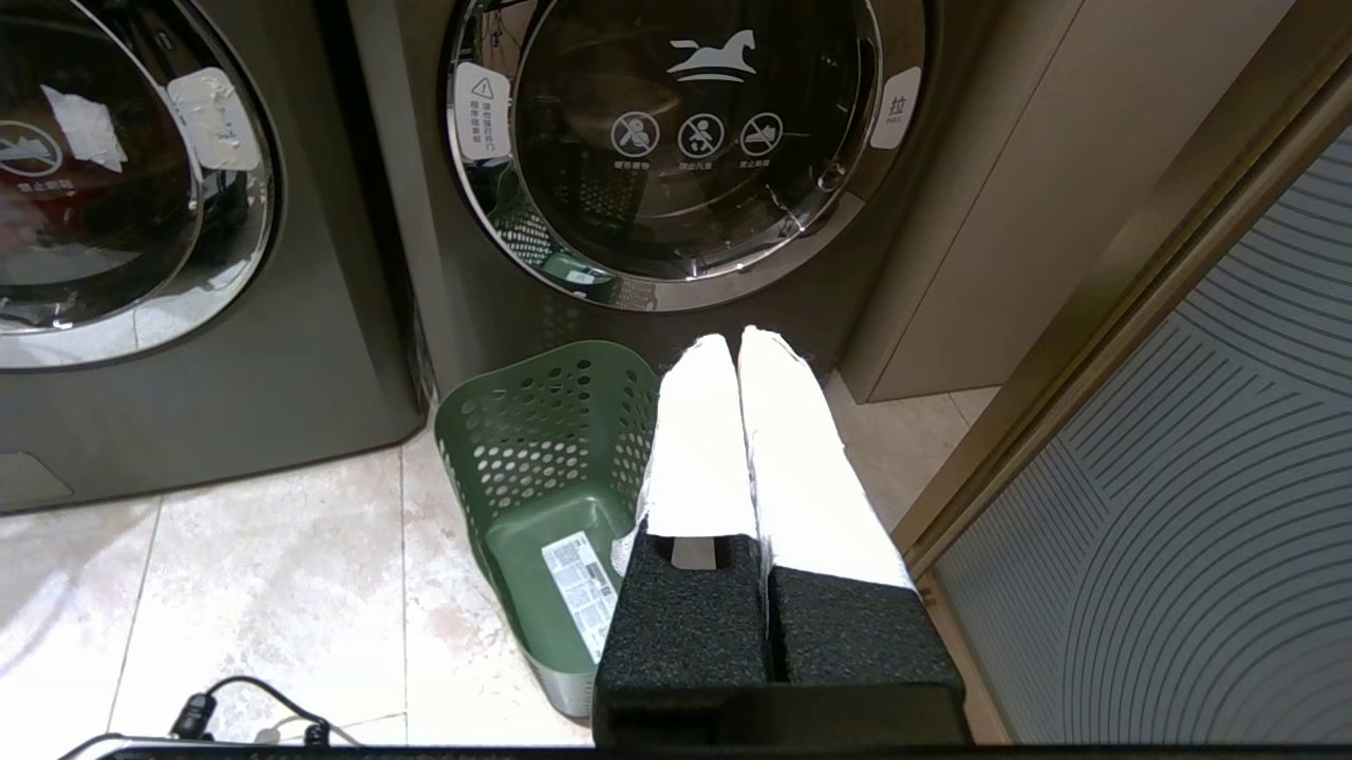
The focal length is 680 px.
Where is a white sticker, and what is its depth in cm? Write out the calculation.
Location: (481, 86)
Edge pixels: (481, 67), (481, 159)
Apparent size = 159 - 67 = 92 px
True size ≈ 9.2 cm
Distance from the camera = focal length * true size / apparent size = 680 * 9.2 / 92 = 68.0 cm
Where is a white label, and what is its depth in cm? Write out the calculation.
Location: (204, 96)
Edge pixels: (187, 136), (244, 110)
Apparent size = sqrt((244 - 187)^2 + (136 - 110)^2) = 63 px
True size ≈ 6.0 cm
Distance from the camera = focal length * true size / apparent size = 680 * 6.0 / 63 = 64.8 cm
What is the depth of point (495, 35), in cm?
61.4
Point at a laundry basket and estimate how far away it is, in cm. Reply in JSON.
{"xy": [542, 431], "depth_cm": 93.6}
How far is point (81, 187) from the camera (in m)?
0.65
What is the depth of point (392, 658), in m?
0.89
